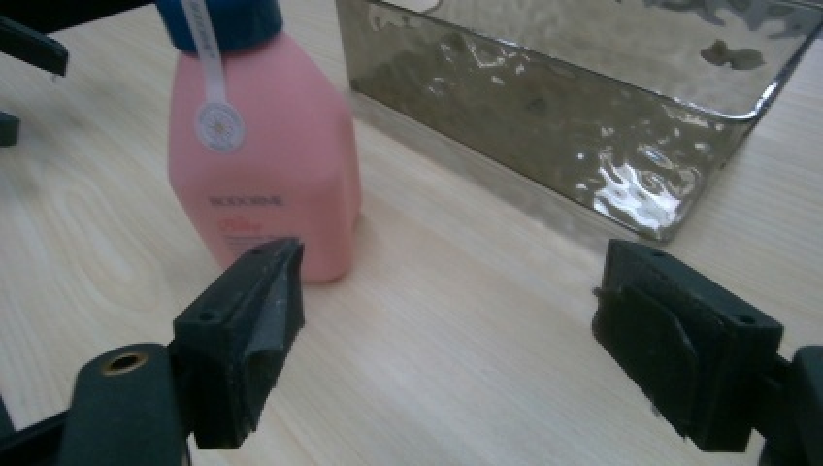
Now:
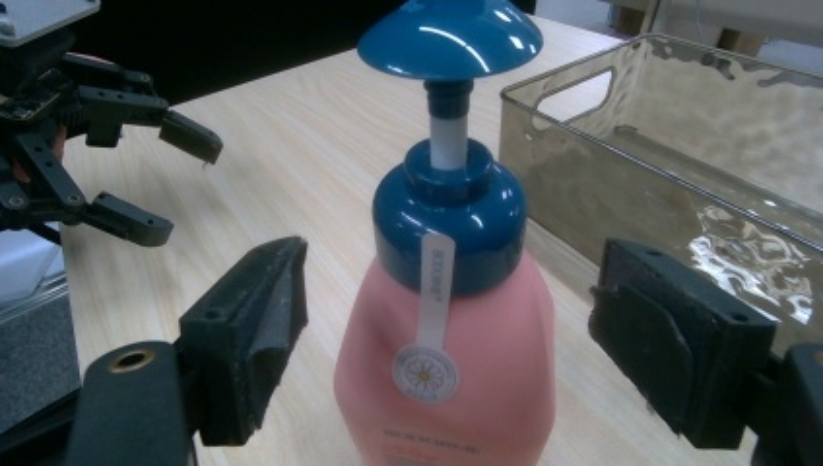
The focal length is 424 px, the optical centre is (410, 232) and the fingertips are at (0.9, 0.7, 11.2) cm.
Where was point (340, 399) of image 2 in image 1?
[175, 187]
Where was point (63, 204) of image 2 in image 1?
out of view
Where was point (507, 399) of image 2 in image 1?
[288, 142]
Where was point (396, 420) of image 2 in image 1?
[213, 181]
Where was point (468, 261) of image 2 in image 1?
[225, 17]
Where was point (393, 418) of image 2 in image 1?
[210, 180]
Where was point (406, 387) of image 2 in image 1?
[209, 142]
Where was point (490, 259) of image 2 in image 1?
[243, 17]
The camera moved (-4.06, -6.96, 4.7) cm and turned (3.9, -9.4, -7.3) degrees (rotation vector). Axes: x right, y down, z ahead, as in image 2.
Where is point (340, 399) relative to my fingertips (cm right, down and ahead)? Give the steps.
In image 1: (175, 187)
Lens distortion: small
With the camera's turn undone = (175, 187) rotated by (-3.9, 9.4, 7.3) degrees = (265, 195)
Disparity in y = 195 - 399 = -204 px
Pixels from centre = 195 - 232 = -37 px
Depth = (focal length · move down - pixels from centre · move ahead) / disparity = (424 · (-6.96) - (-37) · 4.7) / (-204) = (-2951.04 - (-173.9)) / (-204) = -2777.14 / (-204) = 13.6 cm
Right of the camera = (x - centre x) · depth / focal length = (340 - 410) · 13.6 / 424 = -2.2 cm
Down from the camera = (y - centre y) · depth / focal length = (399 - 232) · 13.6 / 424 = 5.4 cm
Offset = (right, down, depth) - fingertips = (-2.2, 5.4, 13.6) - (0.9, 0.7, 11.2) = (-3.1, 4.7, 2.4) cm
Would the fingertips close on that exact spot? no
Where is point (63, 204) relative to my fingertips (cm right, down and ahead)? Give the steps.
In image 1: out of view, so can't triangulate
Estimated depth ≈ 21.5 cm
Right of the camera ≈ -17.9 cm
Down from the camera ≈ -1.4 cm
Offset = (right, down, depth) - fingertips = (-17.9, -1.4, 21.5) - (0.9, 0.7, 11.2) = (-18.8, -2.1, 10.3) cm
Would the fingertips close on that exact spot? no
